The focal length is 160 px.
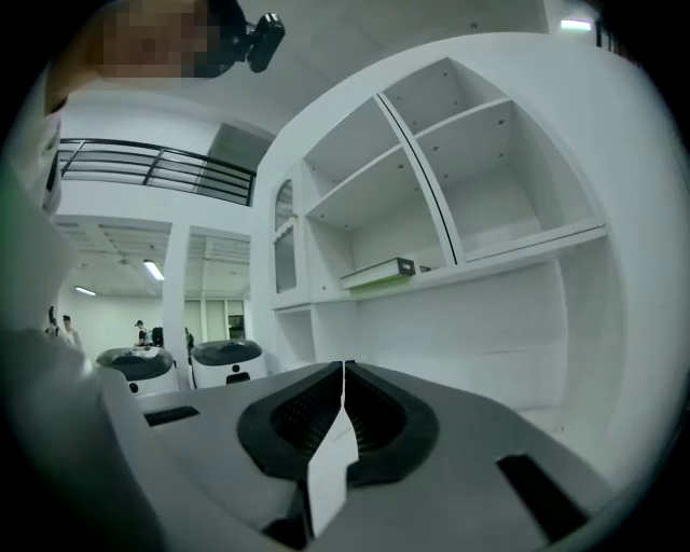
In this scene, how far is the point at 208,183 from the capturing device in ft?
5.902

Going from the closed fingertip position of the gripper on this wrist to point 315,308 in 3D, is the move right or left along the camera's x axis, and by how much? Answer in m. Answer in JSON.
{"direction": "left", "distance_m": 0.087}

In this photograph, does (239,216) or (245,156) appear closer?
(239,216)

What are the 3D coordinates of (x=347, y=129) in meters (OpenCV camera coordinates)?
(0.011, -0.578, 0.503)

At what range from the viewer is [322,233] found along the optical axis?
607 mm

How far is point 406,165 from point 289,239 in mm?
477

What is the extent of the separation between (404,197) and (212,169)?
2.952 meters

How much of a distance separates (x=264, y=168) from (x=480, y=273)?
2.690 m

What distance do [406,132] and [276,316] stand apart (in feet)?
2.587

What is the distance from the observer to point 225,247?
7.958 feet

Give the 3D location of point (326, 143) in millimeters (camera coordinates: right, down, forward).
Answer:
(-78, -556, 558)

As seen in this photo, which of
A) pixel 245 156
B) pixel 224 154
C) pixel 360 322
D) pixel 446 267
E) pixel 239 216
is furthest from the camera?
pixel 245 156

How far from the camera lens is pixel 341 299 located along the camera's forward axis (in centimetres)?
46.1

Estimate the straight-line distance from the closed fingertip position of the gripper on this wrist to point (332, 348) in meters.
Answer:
0.454

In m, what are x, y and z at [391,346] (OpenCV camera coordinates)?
(0.175, 0.256, 0.569)

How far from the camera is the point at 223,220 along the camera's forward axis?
175.3 cm

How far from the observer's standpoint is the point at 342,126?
48.9 cm

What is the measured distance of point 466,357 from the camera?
39.6 cm

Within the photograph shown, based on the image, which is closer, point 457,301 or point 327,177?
point 457,301

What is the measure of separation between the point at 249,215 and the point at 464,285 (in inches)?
98.94

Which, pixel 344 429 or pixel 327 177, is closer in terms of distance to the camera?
pixel 344 429

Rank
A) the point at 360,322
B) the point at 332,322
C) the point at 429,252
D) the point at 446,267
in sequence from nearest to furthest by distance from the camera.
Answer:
the point at 446,267, the point at 429,252, the point at 332,322, the point at 360,322

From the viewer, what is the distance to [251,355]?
40.72 inches

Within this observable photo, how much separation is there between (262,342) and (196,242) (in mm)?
1995

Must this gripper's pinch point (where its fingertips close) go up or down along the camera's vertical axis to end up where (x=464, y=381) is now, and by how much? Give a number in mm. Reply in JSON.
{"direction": "down", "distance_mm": 266}

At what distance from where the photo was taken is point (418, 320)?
1.674 feet

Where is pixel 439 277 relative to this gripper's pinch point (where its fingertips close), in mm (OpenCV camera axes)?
(175, -54, 159)
